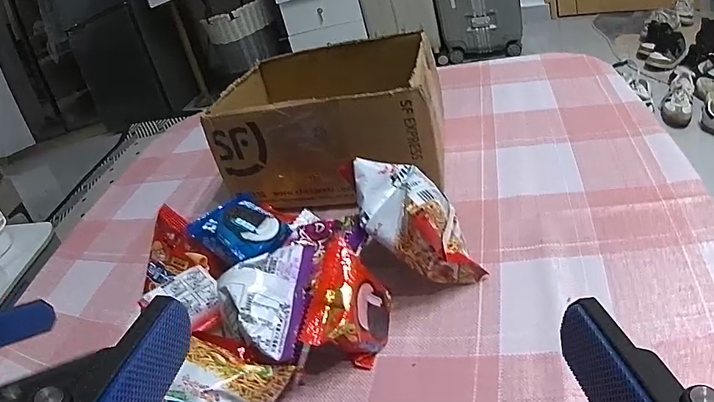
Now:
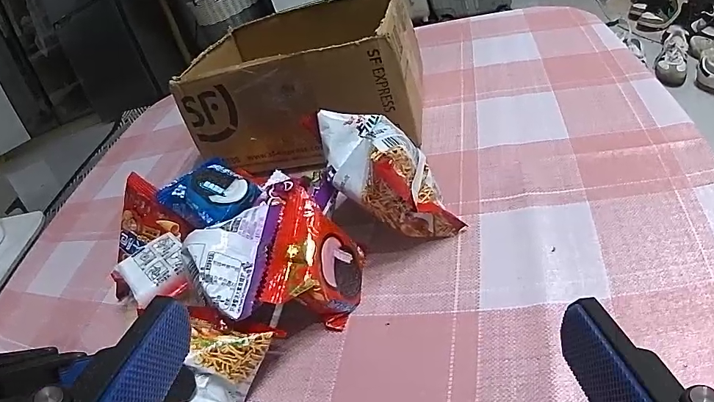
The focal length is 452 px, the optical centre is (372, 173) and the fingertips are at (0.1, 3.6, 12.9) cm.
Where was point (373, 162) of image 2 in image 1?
[409, 214]
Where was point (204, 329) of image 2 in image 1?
[231, 358]
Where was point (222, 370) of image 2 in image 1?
[245, 395]
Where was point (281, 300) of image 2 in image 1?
[319, 341]
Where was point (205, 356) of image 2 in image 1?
[232, 382]
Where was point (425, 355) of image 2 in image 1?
[449, 394]
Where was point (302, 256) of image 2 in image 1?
[339, 301]
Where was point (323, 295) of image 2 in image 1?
[357, 337]
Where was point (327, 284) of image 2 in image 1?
[362, 327]
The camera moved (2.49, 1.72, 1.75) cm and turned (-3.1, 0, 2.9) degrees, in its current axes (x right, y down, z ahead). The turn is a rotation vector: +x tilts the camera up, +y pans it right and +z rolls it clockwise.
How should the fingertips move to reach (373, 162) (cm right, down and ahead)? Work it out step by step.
In image 1: (409, 214)
Lens distortion: small
With the camera's turn undone = (409, 214) rotated by (3.1, 0, -2.9) degrees = (410, 188)
Disparity in x = 410 - 373 = 37 px
Pixels from centre = 410 - 372 = 38 px
Depth = (focal length * move right - pixels from centre * move ahead) / disparity = (452 * 2.49 - 38 * 1.75) / 37 = (1125.48 - 66.5) / 37 = 1058.98 / 37 = 28.6 cm
Right of the camera = (x - centre x) * depth / focal length = (373 - 372) * 28.6 / 452 = 0.1 cm
Down from the camera = (y - centre y) * depth / focal length = (162 - 173) * 28.6 / 452 = -0.7 cm
Offset = (right, down, depth) - fingertips = (0.1, -0.7, 28.6) - (0.1, 3.6, 12.9) = (0.0, -4.3, 15.7) cm
Would closing now pinch that exact spot? no
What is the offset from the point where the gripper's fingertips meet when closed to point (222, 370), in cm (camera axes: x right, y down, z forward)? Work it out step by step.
In image 1: (245, 395)
Lens distortion: too large to triangulate
Depth by eye ~ 23.9 cm
Right of the camera ~ -8.9 cm
Down from the camera ~ 11.6 cm
Offset = (right, down, depth) - fingertips = (-8.9, 11.6, 23.9) - (0.1, 3.6, 12.9) = (-9.0, 8.0, 11.0) cm
Would closing now pinch that exact spot? no
